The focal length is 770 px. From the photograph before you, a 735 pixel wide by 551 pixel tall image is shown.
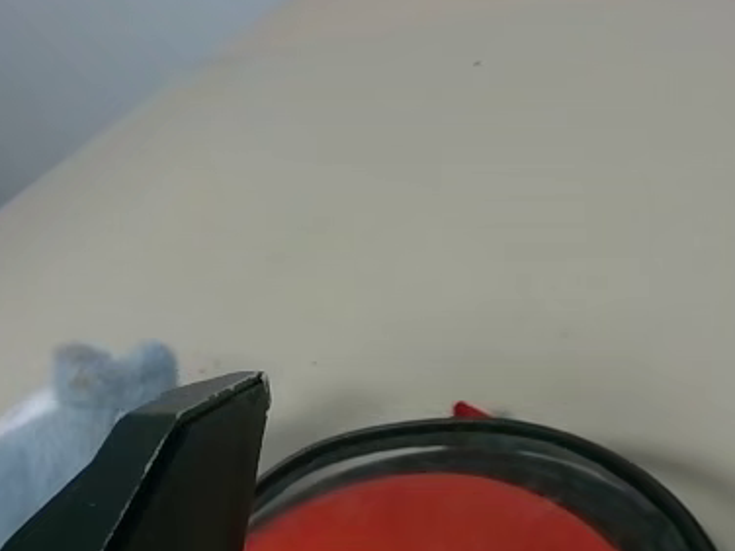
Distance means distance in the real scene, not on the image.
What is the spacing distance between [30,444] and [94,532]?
0.200m

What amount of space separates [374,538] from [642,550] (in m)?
0.072

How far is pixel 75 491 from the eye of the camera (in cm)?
6.8

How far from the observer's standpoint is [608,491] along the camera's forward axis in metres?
0.184

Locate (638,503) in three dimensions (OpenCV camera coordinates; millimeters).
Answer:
(65, 55, 178)

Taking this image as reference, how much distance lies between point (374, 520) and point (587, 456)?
0.201ft

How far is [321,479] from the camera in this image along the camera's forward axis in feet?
0.769

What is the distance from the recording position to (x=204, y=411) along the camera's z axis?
0.271ft

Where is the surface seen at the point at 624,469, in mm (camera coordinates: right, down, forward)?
(64, 49, 187)

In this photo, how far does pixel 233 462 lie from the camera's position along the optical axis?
89 mm

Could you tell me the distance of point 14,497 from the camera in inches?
9.41

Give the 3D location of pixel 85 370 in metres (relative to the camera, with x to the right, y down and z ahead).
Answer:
(-0.087, 0.030, 0.245)

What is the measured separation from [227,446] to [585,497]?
125 millimetres

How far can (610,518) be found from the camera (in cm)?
17.8

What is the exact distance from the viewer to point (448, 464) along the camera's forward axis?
0.213 meters

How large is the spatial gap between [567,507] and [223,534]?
12.4 centimetres

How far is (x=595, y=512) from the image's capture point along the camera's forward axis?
0.594ft

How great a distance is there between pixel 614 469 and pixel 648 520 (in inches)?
0.69
